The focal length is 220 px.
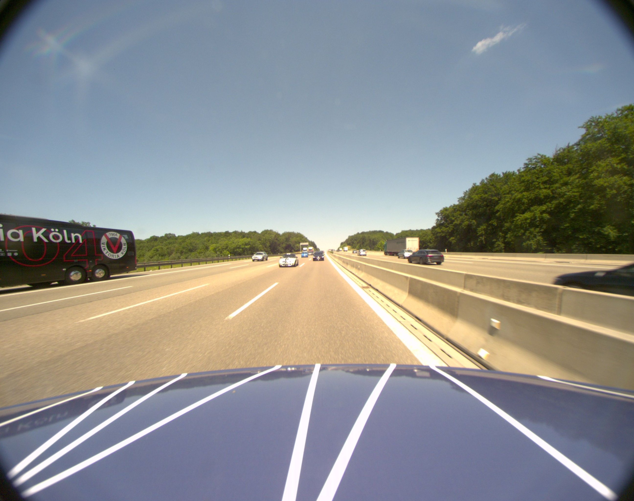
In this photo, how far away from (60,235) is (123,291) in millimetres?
5626

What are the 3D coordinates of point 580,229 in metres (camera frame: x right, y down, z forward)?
(39.67, -3.56, 33.63)

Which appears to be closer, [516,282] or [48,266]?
[516,282]

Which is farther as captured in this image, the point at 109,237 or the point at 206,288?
the point at 109,237

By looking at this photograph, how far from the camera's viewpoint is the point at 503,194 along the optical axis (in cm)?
4759

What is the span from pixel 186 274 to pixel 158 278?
2224mm

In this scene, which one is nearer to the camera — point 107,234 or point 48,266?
point 48,266

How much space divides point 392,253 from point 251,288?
47786 mm

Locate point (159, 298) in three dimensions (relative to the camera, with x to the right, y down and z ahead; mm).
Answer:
(-6155, 1753, 8634)

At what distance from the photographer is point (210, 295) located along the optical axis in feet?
29.8

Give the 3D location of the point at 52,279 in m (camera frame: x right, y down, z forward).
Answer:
(-13.90, 1.39, 11.65)

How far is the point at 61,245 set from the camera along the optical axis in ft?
39.8

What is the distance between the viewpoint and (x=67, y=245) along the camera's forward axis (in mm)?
12419

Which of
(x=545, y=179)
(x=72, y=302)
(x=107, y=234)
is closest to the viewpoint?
(x=72, y=302)

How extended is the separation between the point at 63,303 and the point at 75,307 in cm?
134

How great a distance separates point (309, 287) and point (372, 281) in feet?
9.37

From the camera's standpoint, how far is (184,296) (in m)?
8.83

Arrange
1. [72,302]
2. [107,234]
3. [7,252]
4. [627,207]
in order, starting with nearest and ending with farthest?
[72,302], [7,252], [107,234], [627,207]

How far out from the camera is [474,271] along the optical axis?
15.2 m

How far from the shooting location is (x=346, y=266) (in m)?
19.3

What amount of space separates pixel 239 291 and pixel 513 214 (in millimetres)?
59608

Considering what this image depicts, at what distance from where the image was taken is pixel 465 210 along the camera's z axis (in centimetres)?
7171

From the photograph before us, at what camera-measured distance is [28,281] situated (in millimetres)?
10608
